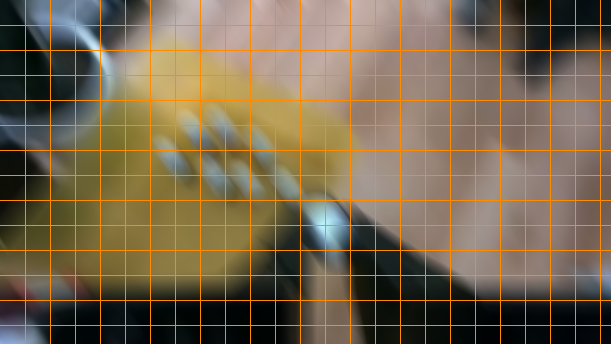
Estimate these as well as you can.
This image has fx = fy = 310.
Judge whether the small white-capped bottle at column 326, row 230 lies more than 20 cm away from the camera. Nope.
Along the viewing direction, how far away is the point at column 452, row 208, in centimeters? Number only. 30.5
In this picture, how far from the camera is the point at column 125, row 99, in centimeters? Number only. 24.8
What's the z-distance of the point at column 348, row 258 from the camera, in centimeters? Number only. 9.8
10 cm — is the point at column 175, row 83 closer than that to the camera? Nope.
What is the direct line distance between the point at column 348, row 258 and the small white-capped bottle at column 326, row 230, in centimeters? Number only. 1.2
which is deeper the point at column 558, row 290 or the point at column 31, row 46 point at column 558, row 290
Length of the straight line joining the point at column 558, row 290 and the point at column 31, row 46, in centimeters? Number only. 45.7
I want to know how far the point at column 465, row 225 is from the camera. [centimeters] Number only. 30.2
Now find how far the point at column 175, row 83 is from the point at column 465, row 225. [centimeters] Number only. 31.3
